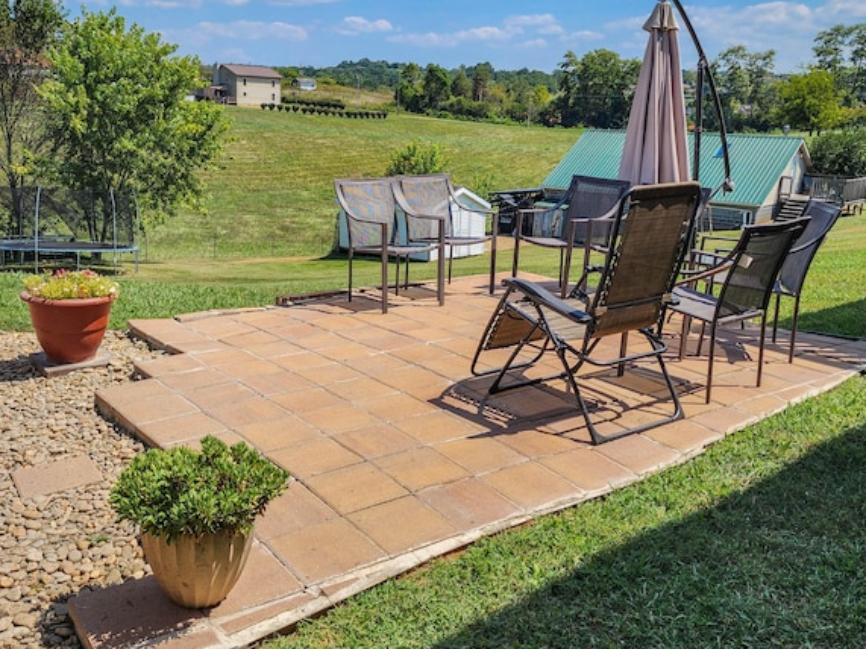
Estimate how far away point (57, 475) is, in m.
3.061
